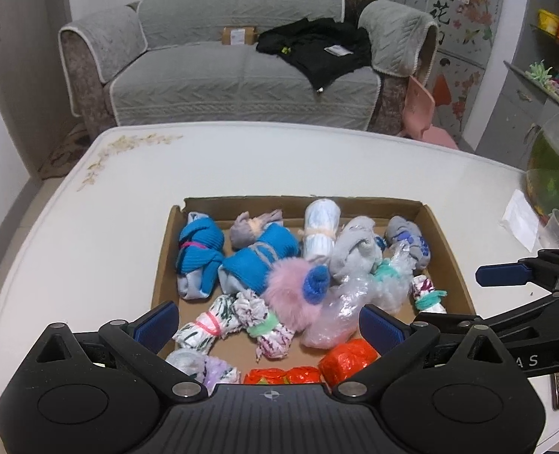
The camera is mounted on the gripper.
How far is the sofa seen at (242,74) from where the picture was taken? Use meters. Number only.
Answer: 0.935
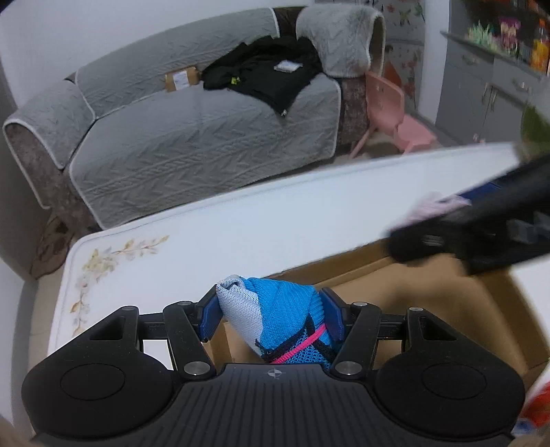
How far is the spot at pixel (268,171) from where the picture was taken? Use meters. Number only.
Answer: 0.986
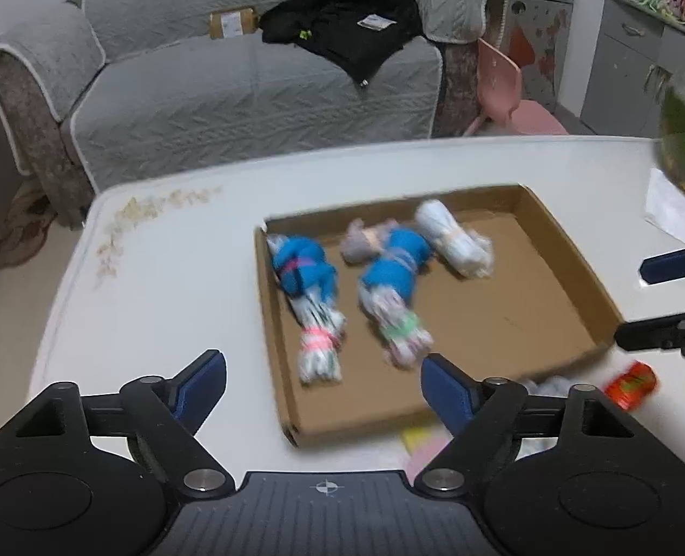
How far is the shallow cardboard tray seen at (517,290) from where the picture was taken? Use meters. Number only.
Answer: 0.386
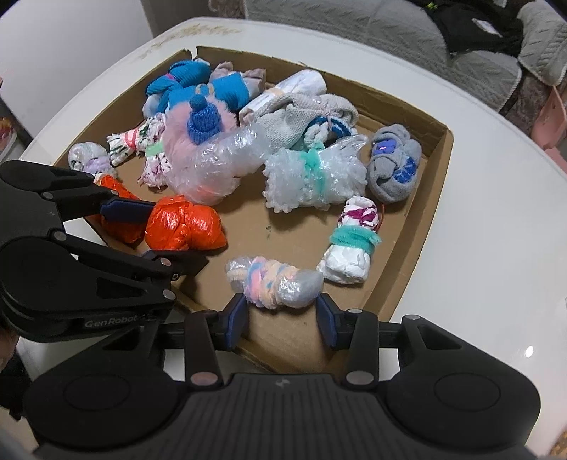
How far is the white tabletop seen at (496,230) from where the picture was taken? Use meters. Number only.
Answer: 0.216
